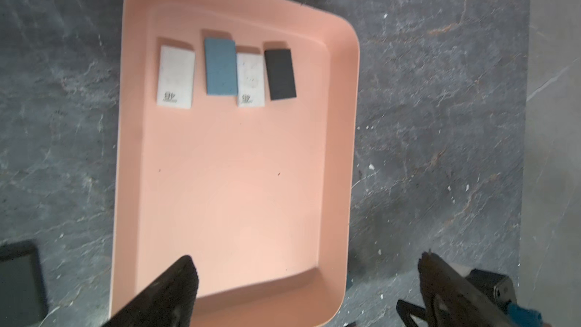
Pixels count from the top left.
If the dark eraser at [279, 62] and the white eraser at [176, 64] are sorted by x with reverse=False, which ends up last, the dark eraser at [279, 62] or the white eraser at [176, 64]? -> The dark eraser.
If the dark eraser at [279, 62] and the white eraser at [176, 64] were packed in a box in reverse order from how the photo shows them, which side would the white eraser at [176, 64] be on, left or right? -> Right.
